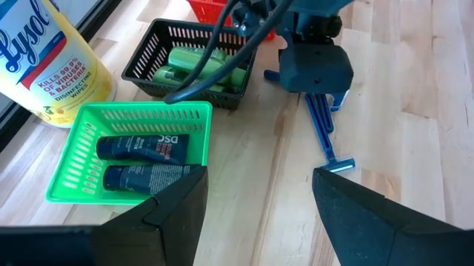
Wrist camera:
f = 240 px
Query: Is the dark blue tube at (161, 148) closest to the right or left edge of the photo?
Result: left
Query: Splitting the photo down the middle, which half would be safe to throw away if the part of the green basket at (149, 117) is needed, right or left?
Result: right
